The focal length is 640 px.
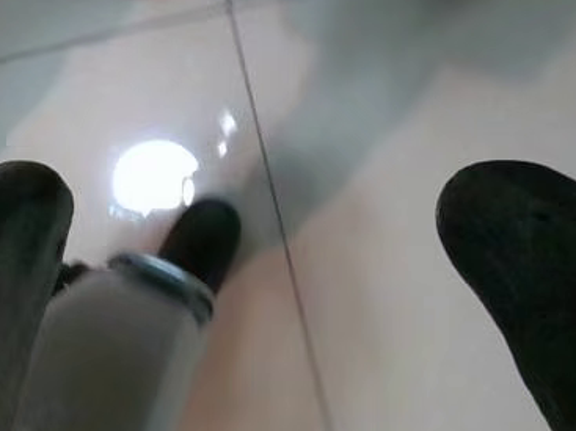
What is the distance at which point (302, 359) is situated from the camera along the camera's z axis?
25.40 inches

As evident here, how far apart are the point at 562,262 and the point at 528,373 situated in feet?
0.066

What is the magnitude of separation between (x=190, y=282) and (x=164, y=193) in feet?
1.075

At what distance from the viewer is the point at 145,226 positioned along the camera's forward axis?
0.625m

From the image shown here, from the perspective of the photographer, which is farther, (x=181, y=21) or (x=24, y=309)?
(x=181, y=21)

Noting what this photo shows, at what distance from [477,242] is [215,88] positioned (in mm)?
546

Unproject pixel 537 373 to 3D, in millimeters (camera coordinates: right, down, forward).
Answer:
(33, 21, 89)

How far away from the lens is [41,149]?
1.978 ft

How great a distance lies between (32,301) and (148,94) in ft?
1.817

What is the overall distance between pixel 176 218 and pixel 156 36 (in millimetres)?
186

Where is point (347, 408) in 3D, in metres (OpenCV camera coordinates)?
(0.056, 0.193, 0.652)

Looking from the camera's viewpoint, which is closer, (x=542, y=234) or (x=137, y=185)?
(x=542, y=234)

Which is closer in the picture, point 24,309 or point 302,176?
point 24,309

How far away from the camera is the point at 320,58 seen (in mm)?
627

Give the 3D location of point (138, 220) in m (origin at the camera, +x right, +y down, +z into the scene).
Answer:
(-0.153, 0.005, 0.623)

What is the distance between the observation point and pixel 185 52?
24.03 inches

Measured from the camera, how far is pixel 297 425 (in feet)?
2.130

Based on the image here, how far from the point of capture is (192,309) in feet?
0.940

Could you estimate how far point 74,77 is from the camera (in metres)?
0.600

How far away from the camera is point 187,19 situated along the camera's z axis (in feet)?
1.992
